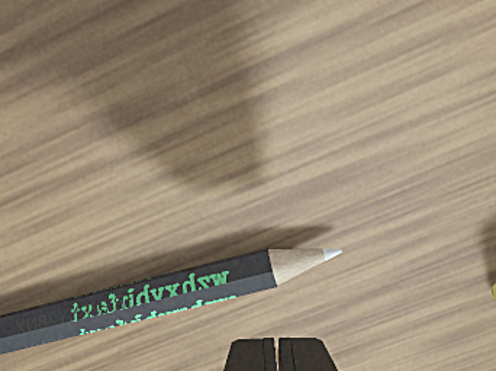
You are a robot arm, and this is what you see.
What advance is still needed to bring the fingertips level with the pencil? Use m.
Still 0.020 meters.
